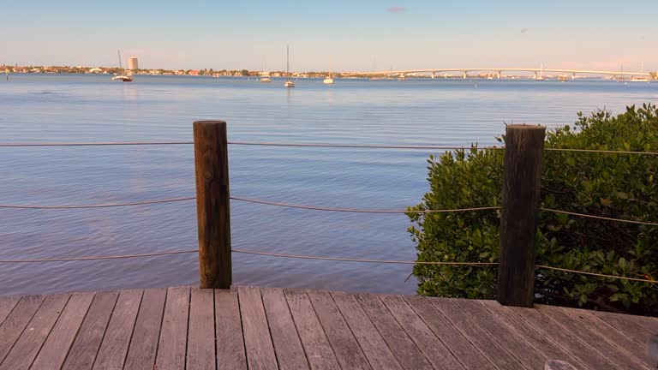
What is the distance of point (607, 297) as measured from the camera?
4680 millimetres

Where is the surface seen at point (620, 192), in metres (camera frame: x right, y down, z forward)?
(2.19, 0.05, 4.26)

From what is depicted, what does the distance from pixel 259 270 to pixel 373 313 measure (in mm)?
5150

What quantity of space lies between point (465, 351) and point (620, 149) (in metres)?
2.22

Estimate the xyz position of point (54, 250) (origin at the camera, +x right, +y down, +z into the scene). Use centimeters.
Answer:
(-480, 115, 994)

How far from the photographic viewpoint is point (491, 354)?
139 inches

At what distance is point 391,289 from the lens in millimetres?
8312

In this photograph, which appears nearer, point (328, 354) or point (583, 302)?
point (328, 354)

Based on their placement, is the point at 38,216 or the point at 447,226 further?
the point at 38,216

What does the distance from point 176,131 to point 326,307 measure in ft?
96.5

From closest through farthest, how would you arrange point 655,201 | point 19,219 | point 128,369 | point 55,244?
point 128,369 < point 655,201 < point 55,244 < point 19,219

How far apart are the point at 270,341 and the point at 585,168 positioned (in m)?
2.84

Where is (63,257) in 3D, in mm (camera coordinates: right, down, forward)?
(-4433, 1210, 9500)

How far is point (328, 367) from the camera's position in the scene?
3.34m

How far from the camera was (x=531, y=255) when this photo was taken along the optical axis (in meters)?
4.19

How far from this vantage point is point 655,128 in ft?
16.8

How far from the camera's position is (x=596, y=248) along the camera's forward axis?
4.60m

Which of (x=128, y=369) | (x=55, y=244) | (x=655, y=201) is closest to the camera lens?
(x=128, y=369)

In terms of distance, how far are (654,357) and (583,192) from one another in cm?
146

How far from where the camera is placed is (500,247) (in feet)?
14.0

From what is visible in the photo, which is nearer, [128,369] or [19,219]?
[128,369]

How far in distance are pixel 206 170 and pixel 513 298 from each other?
2534 millimetres

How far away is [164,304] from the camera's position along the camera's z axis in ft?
14.1
